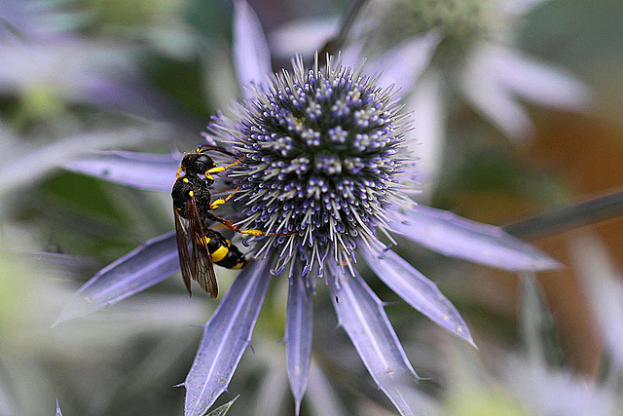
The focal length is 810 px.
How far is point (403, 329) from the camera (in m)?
0.09
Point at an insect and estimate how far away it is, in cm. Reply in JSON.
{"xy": [197, 219], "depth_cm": 6.7}
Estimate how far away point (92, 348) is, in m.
0.08
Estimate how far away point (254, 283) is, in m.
0.07
